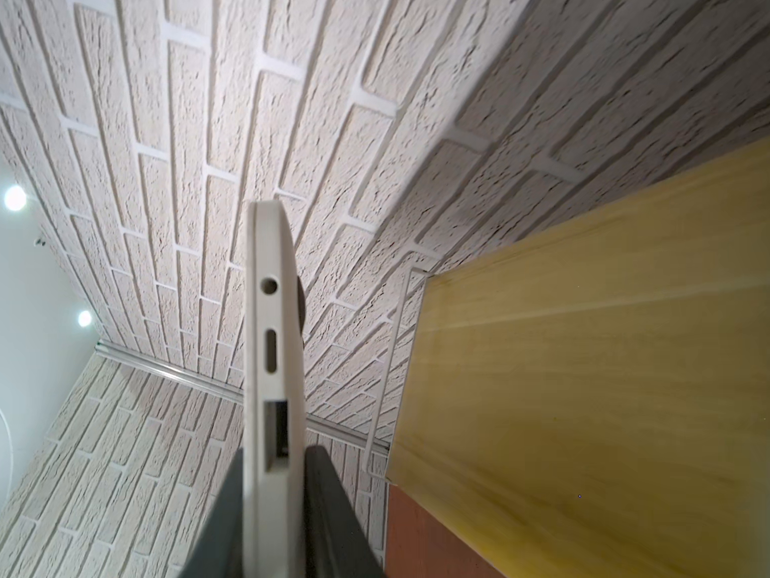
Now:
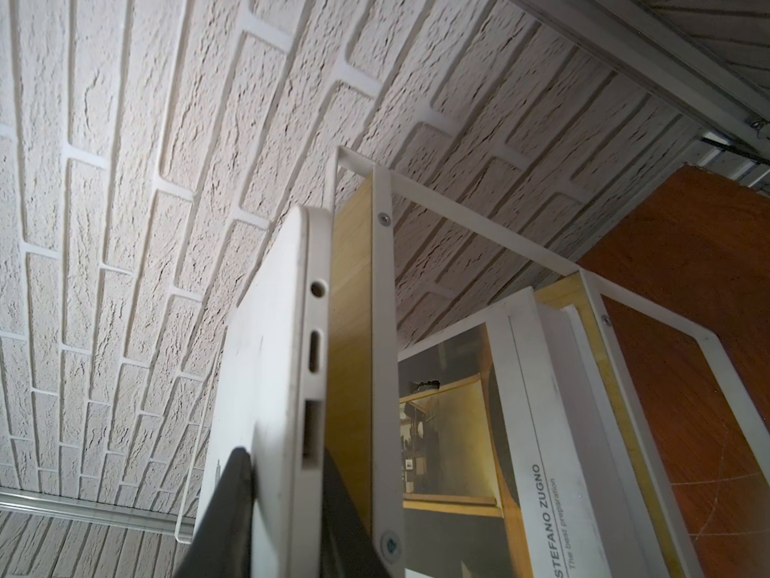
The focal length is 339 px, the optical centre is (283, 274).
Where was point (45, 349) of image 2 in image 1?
[214, 265]
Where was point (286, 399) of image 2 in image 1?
moved
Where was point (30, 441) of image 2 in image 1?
[195, 335]
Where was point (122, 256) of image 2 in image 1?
[299, 180]
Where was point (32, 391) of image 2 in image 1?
[200, 298]
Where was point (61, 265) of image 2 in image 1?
[238, 189]
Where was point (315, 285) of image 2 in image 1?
moved
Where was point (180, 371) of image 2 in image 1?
[335, 298]
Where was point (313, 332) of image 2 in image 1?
moved
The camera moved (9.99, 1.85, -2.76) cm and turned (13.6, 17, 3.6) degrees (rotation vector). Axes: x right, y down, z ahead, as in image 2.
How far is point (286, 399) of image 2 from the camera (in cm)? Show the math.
Match in image 1: it moved, so can't triangulate
Estimated depth ≈ 7.2 cm
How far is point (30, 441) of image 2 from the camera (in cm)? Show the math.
Match in image 1: (195, 335)
Lens distortion: small, but non-square pixels can throw off triangulation
Estimated depth ≈ 71.3 cm
